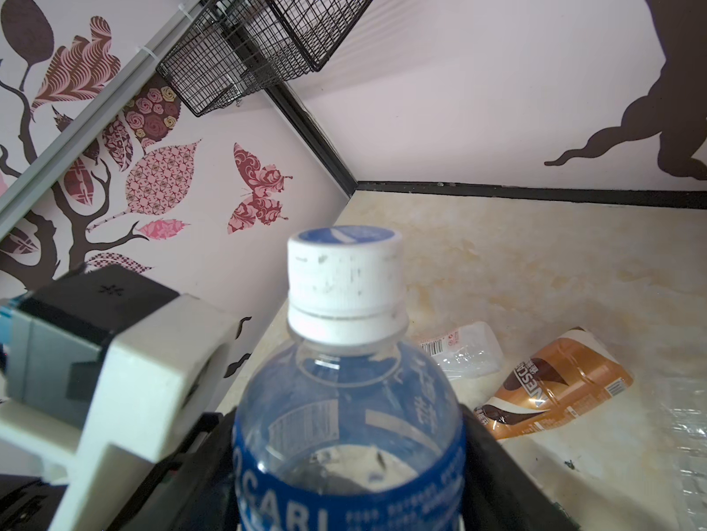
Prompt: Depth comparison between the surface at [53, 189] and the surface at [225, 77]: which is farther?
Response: The surface at [225, 77].

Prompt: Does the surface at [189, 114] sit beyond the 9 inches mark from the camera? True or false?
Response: True.

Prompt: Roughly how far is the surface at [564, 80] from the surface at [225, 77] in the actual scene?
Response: 21.1 inches.

